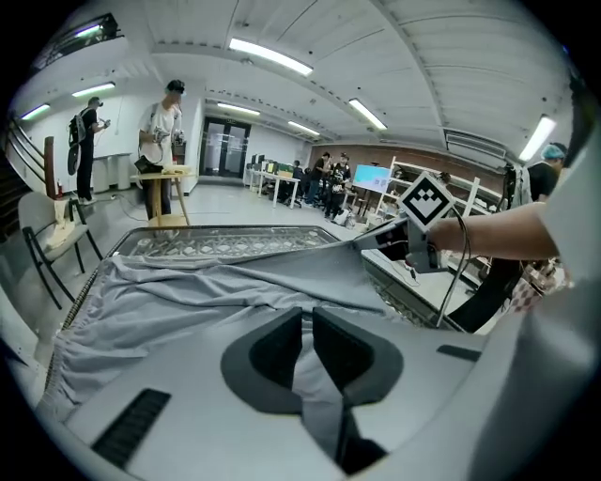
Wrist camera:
(1) How far off is the point at <316, 147> from the point at <326, 137> in m? No need to be exact.
Solution: 0.8 m
(2) Depth comparison between the point at <316, 147> and the point at <184, 143>: which is farther?
Solution: The point at <316, 147>
(3) What is the direct line distance between the point at <343, 214> and the point at <184, 143> in m? No need to be exact.
Solution: 4.0 m
(4) How much distance separates the camera from the point at <343, 214> in m? No need to be exact.
Solution: 3.2 m
